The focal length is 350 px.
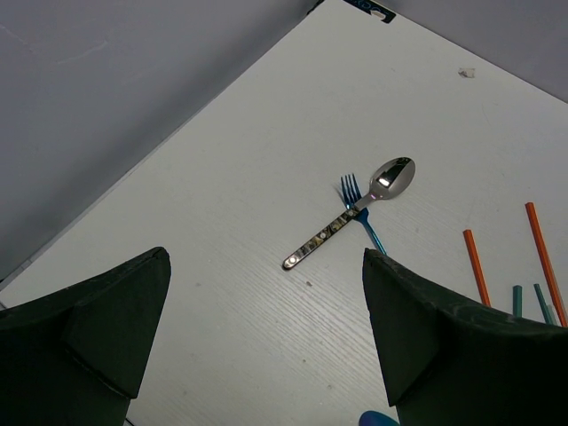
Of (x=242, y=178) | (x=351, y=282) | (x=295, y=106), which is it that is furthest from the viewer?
(x=295, y=106)

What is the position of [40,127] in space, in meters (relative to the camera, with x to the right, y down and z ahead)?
(-0.233, -0.087, 0.338)

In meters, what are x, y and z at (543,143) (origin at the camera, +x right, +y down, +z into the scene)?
(0.391, -0.107, 0.505)

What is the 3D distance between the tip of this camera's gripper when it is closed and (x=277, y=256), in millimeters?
251

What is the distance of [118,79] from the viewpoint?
38.4 centimetres

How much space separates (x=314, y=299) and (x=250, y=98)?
11.55 inches

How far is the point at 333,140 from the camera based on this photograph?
18.66 inches

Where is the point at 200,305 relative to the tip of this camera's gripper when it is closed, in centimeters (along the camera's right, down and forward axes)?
(-7.6, 7.8, 21.9)

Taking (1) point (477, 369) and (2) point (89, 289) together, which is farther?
(2) point (89, 289)

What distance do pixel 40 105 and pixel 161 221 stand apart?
163mm

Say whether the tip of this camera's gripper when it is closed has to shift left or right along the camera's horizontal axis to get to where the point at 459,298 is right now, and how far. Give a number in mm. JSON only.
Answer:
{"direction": "right", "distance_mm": 53}

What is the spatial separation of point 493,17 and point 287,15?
1.058ft

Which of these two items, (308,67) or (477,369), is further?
(308,67)

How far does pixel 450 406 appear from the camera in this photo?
7.4 cm

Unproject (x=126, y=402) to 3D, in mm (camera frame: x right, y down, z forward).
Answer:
(-48, 59, 109)

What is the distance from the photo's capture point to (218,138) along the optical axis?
460 millimetres

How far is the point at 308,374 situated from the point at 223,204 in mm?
210

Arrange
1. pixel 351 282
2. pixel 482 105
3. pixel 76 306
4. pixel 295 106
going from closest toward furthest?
pixel 76 306 < pixel 351 282 < pixel 295 106 < pixel 482 105

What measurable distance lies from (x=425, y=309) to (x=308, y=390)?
0.30 metres

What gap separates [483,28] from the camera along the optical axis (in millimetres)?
542

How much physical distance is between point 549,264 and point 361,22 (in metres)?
0.46

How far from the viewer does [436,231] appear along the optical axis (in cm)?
42.9

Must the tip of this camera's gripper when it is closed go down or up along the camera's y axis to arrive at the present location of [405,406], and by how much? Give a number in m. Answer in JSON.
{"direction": "down", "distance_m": 0.037}

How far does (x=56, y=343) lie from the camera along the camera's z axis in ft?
0.24

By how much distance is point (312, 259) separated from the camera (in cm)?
40.0

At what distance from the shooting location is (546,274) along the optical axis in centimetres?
41.7
